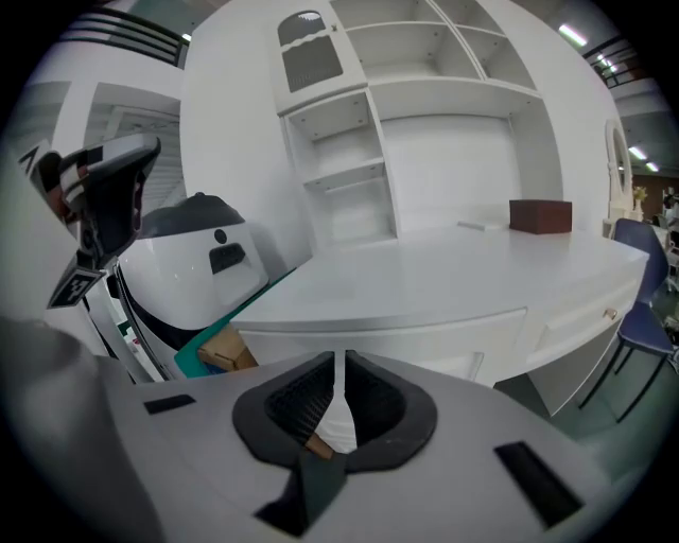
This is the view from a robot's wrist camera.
Q: Give the 3D distance separating the spot at [431, 303] and the spot at [466, 175]. Answer in a sentence.
A: The actual distance between the spot at [431, 303] and the spot at [466, 175] is close to 725 millimetres.
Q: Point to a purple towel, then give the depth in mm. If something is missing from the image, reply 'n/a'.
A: n/a
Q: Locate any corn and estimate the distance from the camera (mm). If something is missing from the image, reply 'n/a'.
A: n/a
Q: Find the distance between the drawer at [424, 338] and the camera. Answer in a sentence. If something is missing from the image, reply 'n/a'.
A: Along the camera's viewing axis, the drawer at [424, 338] is 146 millimetres out.
